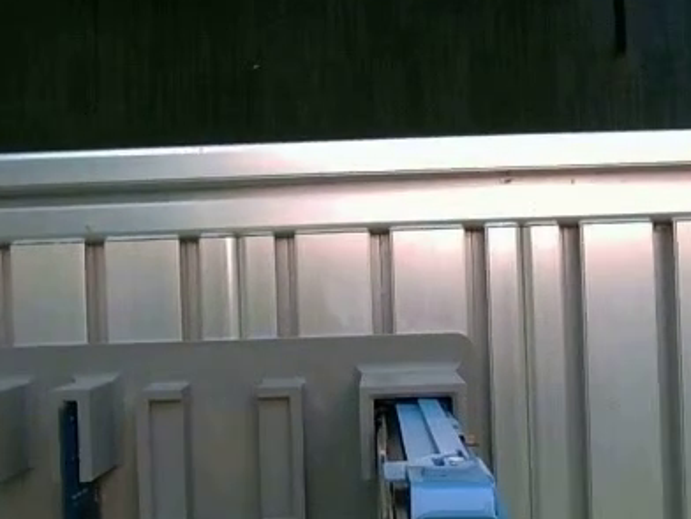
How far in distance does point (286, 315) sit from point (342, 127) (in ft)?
2.81

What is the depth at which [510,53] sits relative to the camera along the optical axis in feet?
3.63

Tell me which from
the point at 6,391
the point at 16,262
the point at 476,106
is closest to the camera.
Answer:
the point at 6,391

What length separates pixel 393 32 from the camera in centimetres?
111.7

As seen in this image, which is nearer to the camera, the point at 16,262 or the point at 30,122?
the point at 16,262

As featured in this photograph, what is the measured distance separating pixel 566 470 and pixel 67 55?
3.600 ft

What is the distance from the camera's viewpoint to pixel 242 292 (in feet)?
0.96

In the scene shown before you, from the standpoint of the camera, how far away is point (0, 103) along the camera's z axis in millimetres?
1153

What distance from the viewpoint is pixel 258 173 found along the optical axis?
293mm

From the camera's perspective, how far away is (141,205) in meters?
0.30

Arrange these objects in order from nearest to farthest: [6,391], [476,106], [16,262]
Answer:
[6,391] < [16,262] < [476,106]

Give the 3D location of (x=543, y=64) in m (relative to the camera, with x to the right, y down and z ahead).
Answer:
(0.318, -0.311, 1.103)

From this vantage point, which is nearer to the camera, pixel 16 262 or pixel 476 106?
pixel 16 262

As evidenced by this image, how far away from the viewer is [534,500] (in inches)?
11.09

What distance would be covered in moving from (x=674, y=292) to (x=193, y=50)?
39.13 inches

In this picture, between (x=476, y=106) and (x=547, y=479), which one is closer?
(x=547, y=479)

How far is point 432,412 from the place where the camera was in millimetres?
222

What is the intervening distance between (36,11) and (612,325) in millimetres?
1141

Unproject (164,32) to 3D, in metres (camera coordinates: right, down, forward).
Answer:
(-0.286, -0.360, 1.139)

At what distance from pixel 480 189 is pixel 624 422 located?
0.11m

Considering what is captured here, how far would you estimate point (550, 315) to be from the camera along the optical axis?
0.935 feet

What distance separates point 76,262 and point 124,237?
0.86 inches

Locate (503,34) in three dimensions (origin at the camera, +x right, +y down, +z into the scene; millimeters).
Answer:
(253, -359, 1108)
